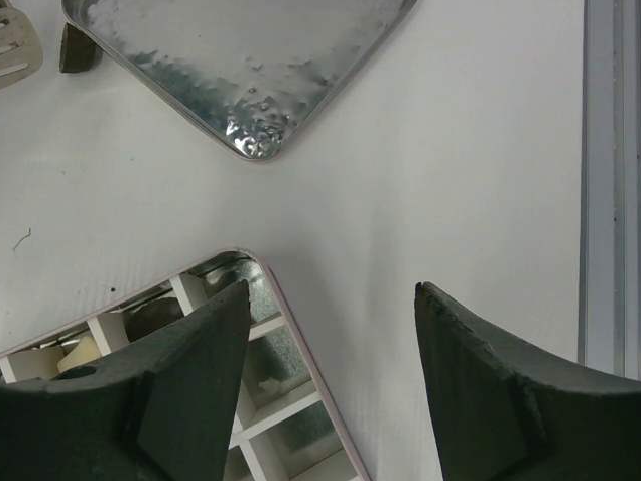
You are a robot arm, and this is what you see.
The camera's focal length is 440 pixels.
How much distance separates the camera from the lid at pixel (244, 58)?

0.300 m

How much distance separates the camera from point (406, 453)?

0.267 m

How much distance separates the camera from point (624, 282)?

0.302 m

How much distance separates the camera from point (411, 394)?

0.273 m

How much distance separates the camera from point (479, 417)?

0.082 m

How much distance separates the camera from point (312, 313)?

0.278 m

